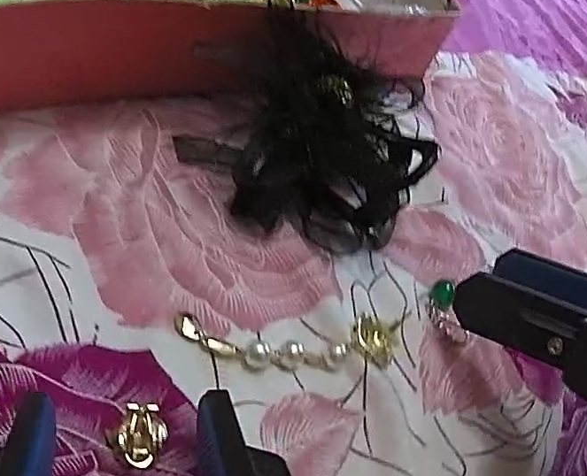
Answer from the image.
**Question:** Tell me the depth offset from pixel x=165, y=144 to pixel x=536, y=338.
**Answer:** Around -1.1 inches.

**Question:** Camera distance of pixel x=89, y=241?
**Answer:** Around 5.7 inches.

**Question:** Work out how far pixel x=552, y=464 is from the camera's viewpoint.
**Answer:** Around 6.9 inches.

